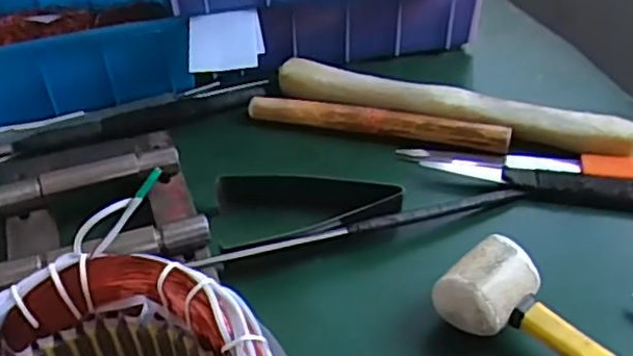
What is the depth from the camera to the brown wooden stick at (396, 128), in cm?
61.8
